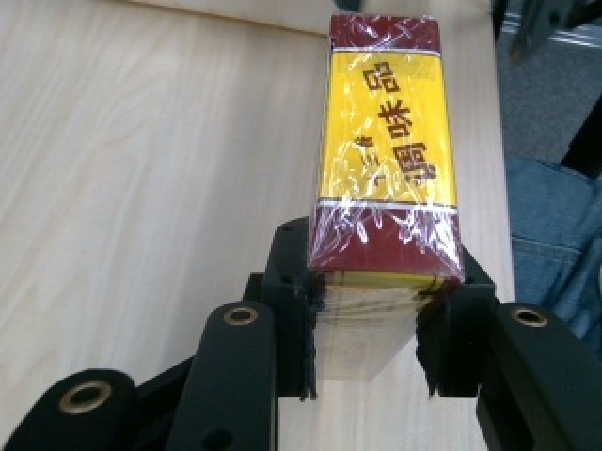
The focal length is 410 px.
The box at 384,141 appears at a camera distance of 0.077 m.
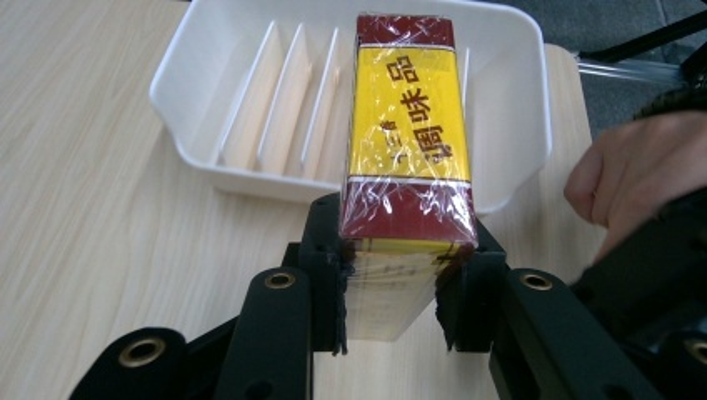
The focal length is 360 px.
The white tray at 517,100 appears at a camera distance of 0.249 m.
